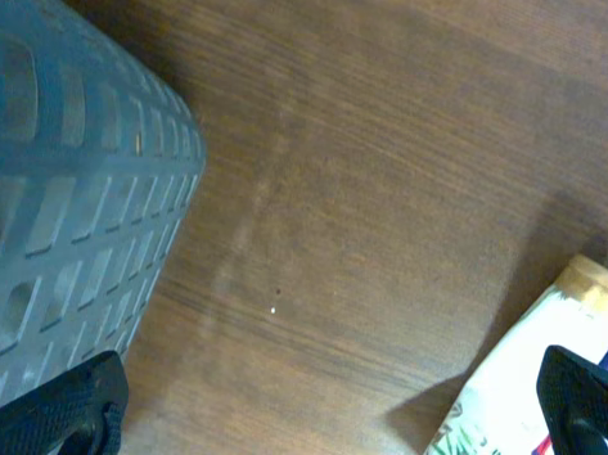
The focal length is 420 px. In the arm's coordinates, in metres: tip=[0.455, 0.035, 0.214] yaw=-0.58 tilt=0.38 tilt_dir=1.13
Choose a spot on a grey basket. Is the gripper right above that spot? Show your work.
Grey basket: at (64, 151)
Where the gripper would land: (349, 246)
Offset right in the image ≈ -0.083 m
Offset up in the image ≈ 0.052 m
Image right, in the arm's axes = (cos(yaw), sin(yaw)) = (cos(-0.58), sin(-0.58)) = (0.836, -0.548)
Image up, in the arm's axes = (-sin(yaw), cos(yaw)) = (0.548, 0.836)
Move = offset right * image right + offset up * image up = -0.083 * (0.836, -0.548) + 0.052 * (0.548, 0.836) = (-0.041, 0.089) m
New position = tip + move = (0.455, 0.035) + (-0.041, 0.089) = (0.414, 0.124) m
Length of the move = sqrt((-0.041)^2 + 0.089^2) = 0.098 m
Lined up (within 0.02 m)? 0.098 >= 0.02, so no
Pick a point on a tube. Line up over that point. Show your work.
Tube: at (575, 319)
Where the gripper would land: (349, 246)
Offset right in the image ≈ 0.148 m
Offset up in the image ≈ -0.039 m
Image right, in the arm's axes = (cos(yaw), sin(yaw)) = (cos(-0.58), sin(-0.58)) = (0.836, -0.548)
Image up, in the arm's axes = (-sin(yaw), cos(yaw)) = (0.548, 0.836)
Move = offset right * image right + offset up * image up = 0.148 * (0.836, -0.548) + (-0.039) * (0.548, 0.836) = (0.102, -0.114) m
New position = tip + move = (0.455, 0.035) + (0.102, -0.114) = (0.557, -0.079) m
Length of the move = sqrt(0.102^2 + (-0.114)^2) = 0.153 m
Lined up before the move (within 0.02 m)? 0.153 >= 0.02, so no
